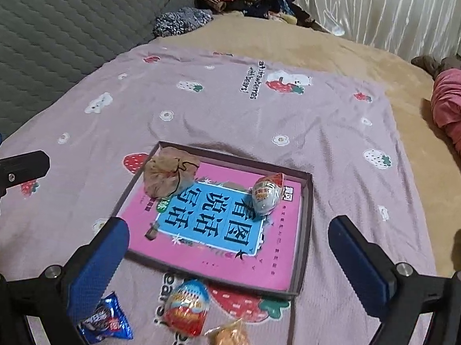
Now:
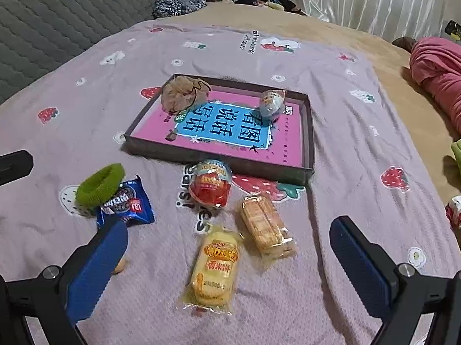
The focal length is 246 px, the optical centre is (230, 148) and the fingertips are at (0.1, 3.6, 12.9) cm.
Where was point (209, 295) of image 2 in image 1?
out of view
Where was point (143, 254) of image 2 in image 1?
out of view
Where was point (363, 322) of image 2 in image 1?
out of view
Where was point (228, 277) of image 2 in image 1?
out of view
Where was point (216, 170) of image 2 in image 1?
[191, 301]
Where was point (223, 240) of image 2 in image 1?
out of view
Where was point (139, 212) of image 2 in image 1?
[117, 330]
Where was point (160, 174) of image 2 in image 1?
[138, 283]
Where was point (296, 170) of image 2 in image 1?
[280, 293]
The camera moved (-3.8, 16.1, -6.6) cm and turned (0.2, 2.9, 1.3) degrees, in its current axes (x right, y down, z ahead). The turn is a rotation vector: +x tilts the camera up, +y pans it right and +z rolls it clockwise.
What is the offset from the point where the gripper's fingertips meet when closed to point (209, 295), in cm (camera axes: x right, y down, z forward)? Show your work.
Same point in image 1: out of view, so can't triangulate
Depth by eye ≈ 20.0 cm
Right of the camera ≈ -1.9 cm
Down from the camera ≈ 13.8 cm
Offset = (right, down, depth) − fingertips = (-1.9, 13.8, 20.0) − (0.1, 3.6, 12.9) = (-2.0, 10.2, 7.1) cm
Between the fingers? no
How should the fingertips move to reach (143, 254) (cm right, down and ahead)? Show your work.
Same point in image 1: out of view, so can't triangulate
Depth by eye ≈ 25.3 cm
Right of the camera ≈ -10.0 cm
Down from the camera ≈ 12.2 cm
Offset = (right, down, depth) − fingertips = (-10.0, 12.2, 25.3) − (0.1, 3.6, 12.9) = (-10.1, 8.6, 12.4) cm
Between the fingers? no
